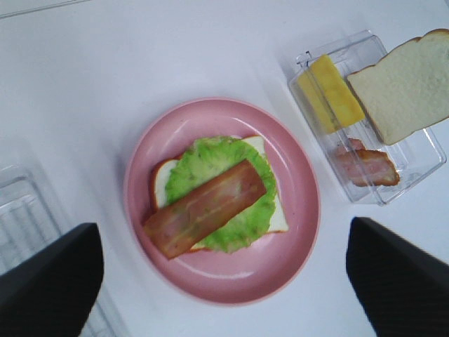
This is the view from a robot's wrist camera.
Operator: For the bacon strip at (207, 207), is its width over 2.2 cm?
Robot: Yes
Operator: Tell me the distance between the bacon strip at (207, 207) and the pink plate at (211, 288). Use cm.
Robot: Roughly 7.9 cm.
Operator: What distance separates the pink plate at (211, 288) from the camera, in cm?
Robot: Its depth is about 33.6 cm.
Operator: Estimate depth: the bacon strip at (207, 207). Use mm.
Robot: About 329 mm.
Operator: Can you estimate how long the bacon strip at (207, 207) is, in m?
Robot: Best guess, 0.123 m.
